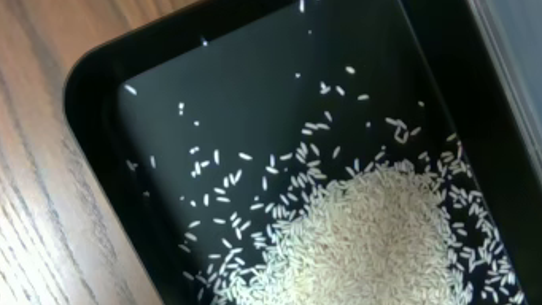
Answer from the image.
Please report the distance between the lens and point column 541, row 77. I need it in cm. Return JSON.
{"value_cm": 28.6}
Please report the distance between the lens and point column 469, row 178. I need it in cm. Return JSON.
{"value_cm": 28.3}
Please report the distance between the lens and point column 337, row 92. I need it in cm. Return JSON.
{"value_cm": 27.1}
Please report the distance between the lens and point column 23, row 127. I need it in cm. Return JSON.
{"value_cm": 25.3}
Please report the distance between the lens and point column 15, row 191. I need it in cm. Return JSON.
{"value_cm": 25.2}
Please report the distance between the lens and point column 123, row 134. I need it in cm. Return JSON.
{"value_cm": 25.5}
Not the pixel distance, the real one: how far is point column 123, row 134 from point column 541, row 77? I need it in cm. Return JSON.
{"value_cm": 22.5}
